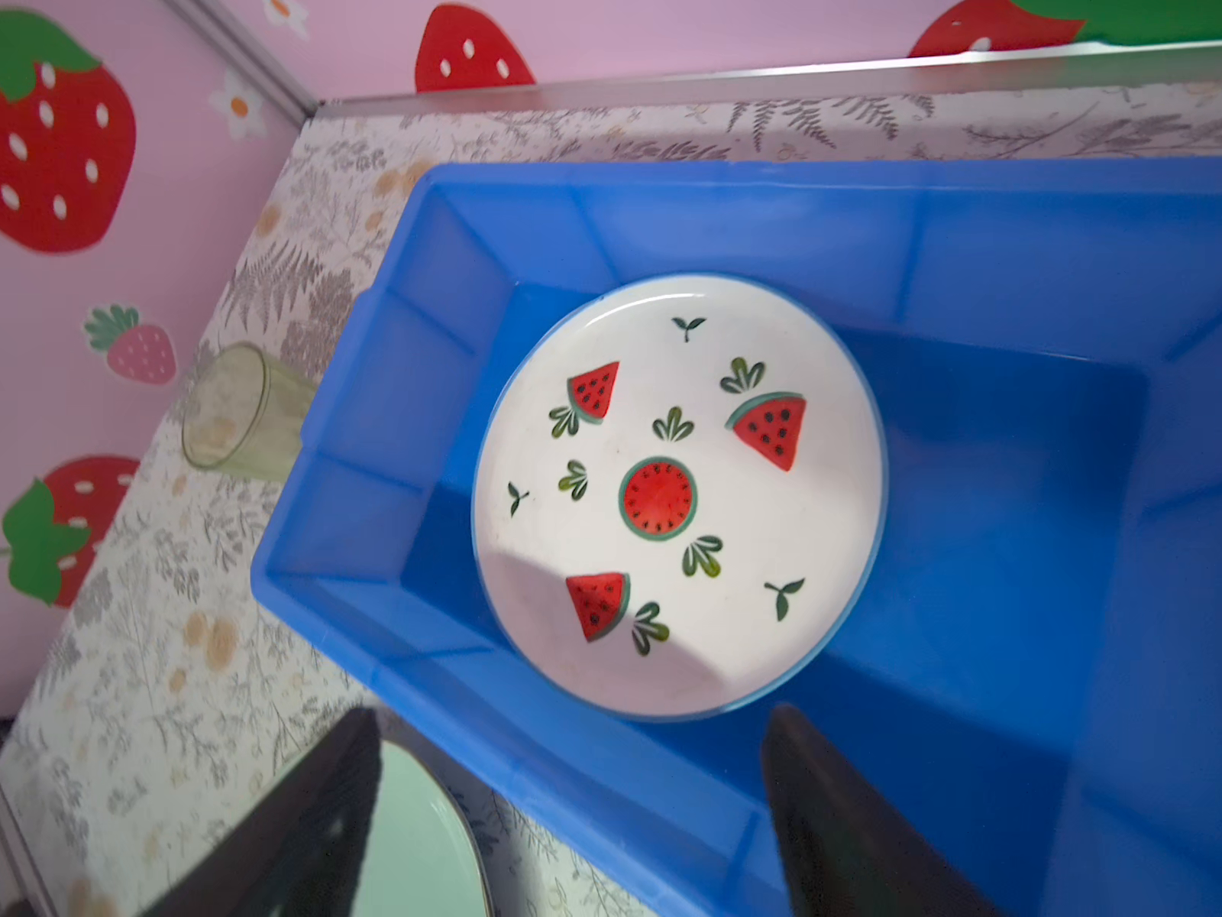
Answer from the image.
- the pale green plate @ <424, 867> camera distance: 11.4 inches
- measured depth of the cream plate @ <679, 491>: 9.8 inches
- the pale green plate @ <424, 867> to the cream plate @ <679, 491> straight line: 9.7 inches
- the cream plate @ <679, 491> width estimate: 8.0 inches
